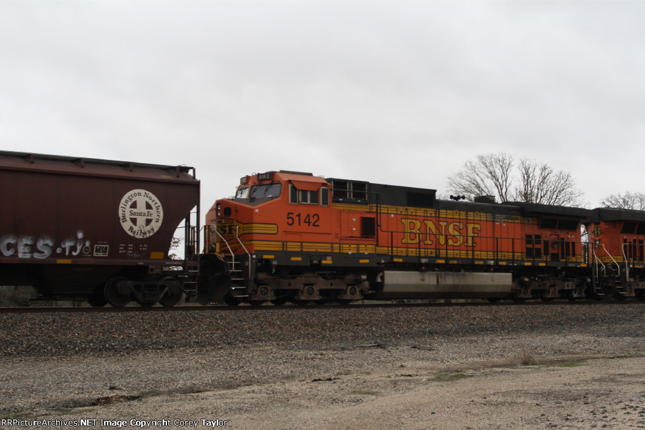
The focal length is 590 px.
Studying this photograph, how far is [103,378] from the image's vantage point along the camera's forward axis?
8.05m

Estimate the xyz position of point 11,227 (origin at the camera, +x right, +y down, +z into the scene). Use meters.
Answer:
(-6.69, 0.27, 12.71)

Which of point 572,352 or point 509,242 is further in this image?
point 509,242

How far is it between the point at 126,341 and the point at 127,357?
26.1 inches

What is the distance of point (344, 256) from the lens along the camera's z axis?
17906 millimetres

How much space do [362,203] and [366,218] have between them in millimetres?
494

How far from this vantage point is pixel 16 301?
2391cm

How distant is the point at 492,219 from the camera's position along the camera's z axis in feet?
71.3

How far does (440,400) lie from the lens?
22.2ft

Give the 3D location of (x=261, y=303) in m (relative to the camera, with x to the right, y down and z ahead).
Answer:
(-1.76, 2.53, 17.02)

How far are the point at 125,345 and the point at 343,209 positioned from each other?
912 cm

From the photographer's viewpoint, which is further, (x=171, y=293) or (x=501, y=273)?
(x=501, y=273)

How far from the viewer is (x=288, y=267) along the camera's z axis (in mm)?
17250

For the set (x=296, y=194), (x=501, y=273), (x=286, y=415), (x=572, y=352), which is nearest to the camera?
(x=286, y=415)

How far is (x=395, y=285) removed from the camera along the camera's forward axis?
18.6 m

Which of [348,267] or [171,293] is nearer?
[171,293]

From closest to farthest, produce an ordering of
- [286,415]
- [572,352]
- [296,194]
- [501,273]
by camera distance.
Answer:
[286,415] < [572,352] < [296,194] < [501,273]

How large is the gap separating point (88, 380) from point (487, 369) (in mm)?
5778

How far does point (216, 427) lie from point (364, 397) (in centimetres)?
205

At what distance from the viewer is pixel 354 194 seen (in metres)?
18.5

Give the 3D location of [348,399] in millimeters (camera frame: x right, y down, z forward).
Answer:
(308, 2174, 6977)

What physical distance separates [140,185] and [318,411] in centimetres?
925

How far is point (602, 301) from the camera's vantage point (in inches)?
873
